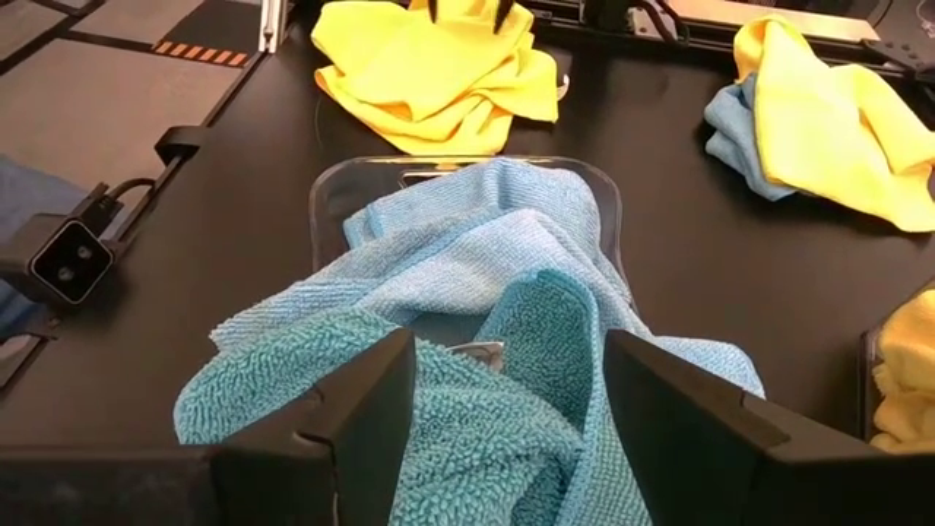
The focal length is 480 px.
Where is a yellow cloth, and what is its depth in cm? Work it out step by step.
Location: (436, 81)
Endpoints: (316, 77), (555, 77)
Apparent size = 555 - 316 = 239 px
Real size ≈ 24.0 cm
Distance = focal length × real size / apparent size = 480 × 24.0 / 239 = 48.2 cm
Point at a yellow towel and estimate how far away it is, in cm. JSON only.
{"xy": [903, 374], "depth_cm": 29.0}
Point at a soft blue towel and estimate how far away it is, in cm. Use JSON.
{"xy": [728, 111], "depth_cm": 45.5}
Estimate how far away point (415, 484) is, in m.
0.131
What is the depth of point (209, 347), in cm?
30.5
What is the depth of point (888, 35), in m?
0.585
